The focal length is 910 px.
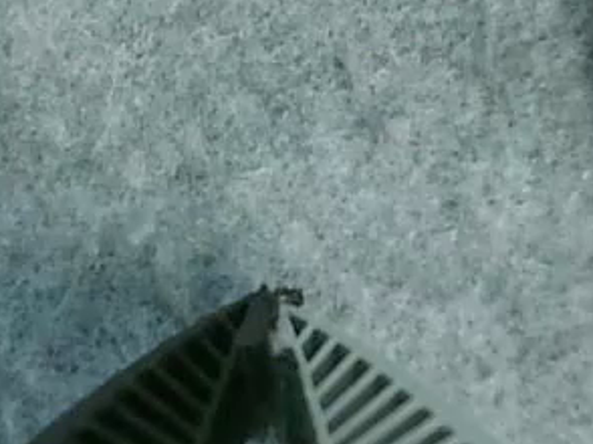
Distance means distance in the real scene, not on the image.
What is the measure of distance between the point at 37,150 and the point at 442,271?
0.214ft

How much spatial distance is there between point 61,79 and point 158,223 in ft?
0.091

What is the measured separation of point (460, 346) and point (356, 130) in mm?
35

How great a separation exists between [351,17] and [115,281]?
0.177 ft

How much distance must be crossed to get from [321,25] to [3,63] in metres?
0.051

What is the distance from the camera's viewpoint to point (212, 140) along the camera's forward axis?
13.9cm

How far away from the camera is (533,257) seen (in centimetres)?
13.1

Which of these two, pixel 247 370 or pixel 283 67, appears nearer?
pixel 247 370

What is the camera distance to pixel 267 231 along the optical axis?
137mm

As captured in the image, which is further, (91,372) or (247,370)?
(91,372)

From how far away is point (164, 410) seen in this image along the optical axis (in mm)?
103

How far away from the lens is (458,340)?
132 mm

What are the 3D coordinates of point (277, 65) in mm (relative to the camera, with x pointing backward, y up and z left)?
(-138, 24, 3)

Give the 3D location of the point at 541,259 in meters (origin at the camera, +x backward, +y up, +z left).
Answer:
(-0.131, -0.005, -0.035)

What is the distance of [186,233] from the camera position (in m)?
0.138

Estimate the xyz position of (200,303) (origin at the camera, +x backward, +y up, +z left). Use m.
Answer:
(-0.138, -0.012, 0.014)

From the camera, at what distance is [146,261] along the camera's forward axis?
13.9cm

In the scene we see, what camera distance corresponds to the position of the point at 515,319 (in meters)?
0.131

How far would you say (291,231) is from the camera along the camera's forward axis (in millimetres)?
136

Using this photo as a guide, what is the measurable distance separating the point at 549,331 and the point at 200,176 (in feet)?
0.184
